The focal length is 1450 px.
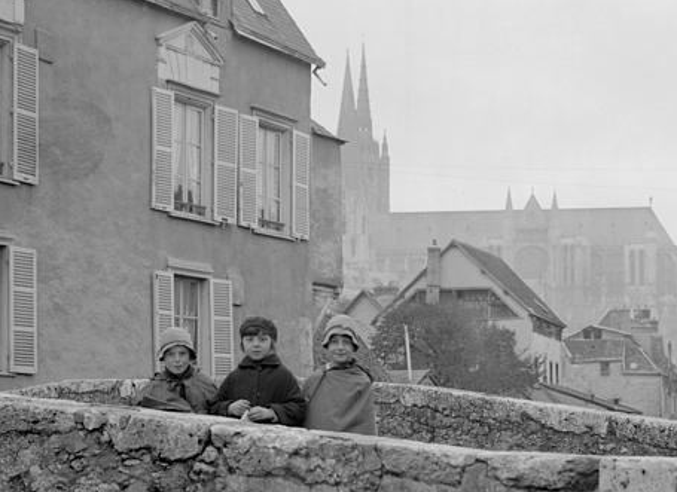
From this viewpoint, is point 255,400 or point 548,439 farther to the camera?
point 548,439

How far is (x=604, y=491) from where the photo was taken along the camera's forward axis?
5.59 meters

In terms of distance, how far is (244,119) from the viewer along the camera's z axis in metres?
18.9

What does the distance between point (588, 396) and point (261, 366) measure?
1896 inches

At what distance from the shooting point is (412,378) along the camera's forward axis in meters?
46.7

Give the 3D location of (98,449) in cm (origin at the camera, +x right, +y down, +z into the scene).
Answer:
(-108, 92, 661)

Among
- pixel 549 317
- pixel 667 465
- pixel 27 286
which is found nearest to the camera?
pixel 667 465

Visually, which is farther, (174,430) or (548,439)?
(548,439)

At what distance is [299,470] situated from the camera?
6.12m

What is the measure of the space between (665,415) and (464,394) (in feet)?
189

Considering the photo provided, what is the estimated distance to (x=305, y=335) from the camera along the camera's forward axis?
20.4 m

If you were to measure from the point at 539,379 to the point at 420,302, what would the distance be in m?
5.78

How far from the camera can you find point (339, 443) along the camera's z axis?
6071 mm

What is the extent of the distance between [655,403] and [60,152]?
52.7 m

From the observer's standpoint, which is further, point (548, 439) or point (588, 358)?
point (588, 358)

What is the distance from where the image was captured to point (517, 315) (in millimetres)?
60637

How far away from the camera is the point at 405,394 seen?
1069cm

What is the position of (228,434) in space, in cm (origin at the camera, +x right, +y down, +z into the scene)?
(-47, 82, 631)

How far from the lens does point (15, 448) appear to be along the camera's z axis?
6864 millimetres

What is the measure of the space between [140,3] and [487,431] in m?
8.82

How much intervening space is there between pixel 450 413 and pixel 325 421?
2.37m

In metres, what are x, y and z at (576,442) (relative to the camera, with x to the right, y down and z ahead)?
(1.59, 1.31, 9.73)

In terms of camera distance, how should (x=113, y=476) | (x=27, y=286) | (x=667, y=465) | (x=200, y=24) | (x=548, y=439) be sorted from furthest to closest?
(x=200, y=24), (x=27, y=286), (x=548, y=439), (x=113, y=476), (x=667, y=465)
